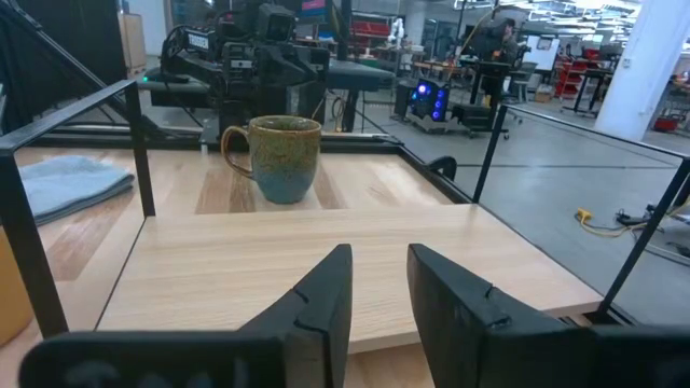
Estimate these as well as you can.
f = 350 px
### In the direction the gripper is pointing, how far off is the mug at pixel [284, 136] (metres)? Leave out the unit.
0.354

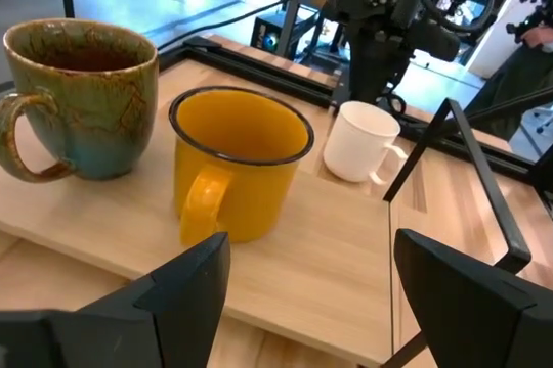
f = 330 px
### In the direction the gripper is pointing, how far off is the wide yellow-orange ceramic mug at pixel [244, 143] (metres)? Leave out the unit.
0.214

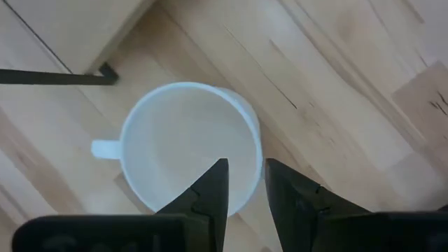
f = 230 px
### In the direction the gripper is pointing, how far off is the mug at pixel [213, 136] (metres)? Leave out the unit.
0.091

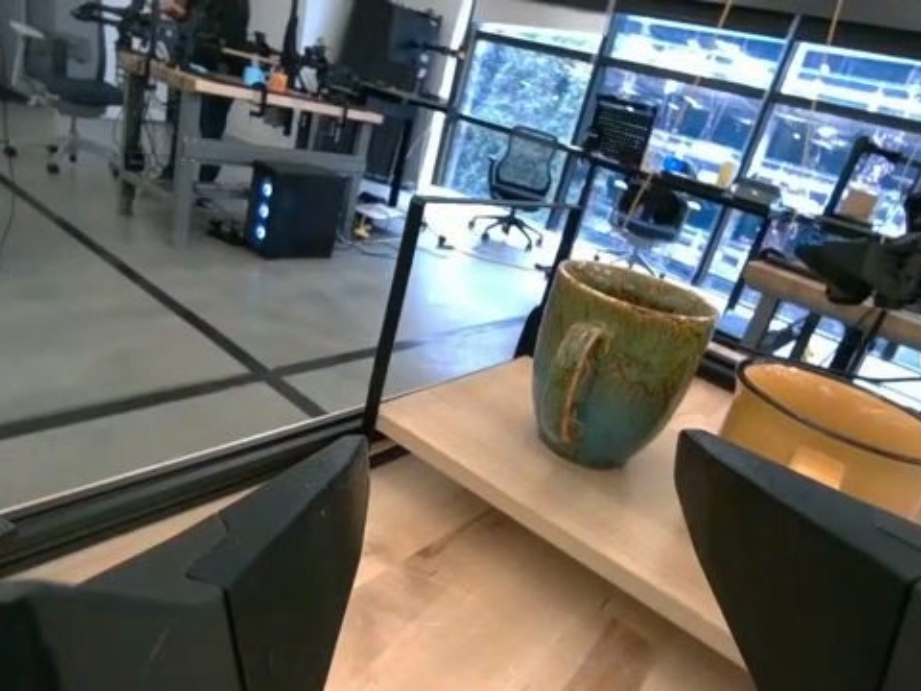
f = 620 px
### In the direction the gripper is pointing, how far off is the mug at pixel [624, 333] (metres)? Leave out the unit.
0.224

